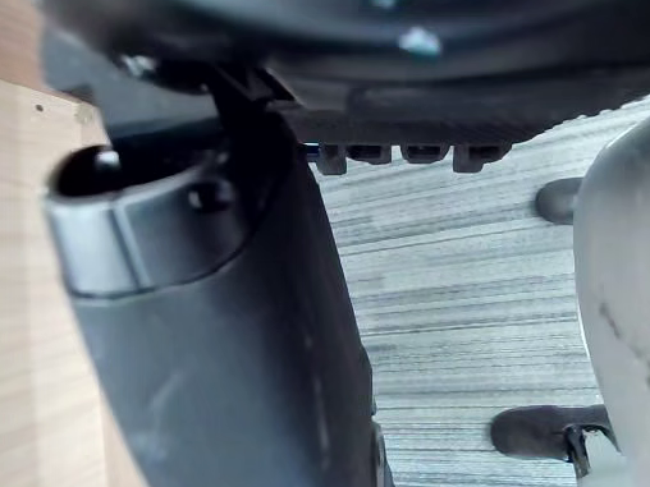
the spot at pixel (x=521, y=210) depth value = 20.2 inches
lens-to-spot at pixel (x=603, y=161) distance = 5.3 inches
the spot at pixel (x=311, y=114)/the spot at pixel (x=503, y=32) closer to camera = the spot at pixel (x=503, y=32)
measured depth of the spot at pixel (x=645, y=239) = 3.1 inches
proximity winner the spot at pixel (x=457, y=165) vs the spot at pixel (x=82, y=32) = the spot at pixel (x=82, y=32)
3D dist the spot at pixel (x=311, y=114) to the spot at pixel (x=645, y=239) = 3.0 inches
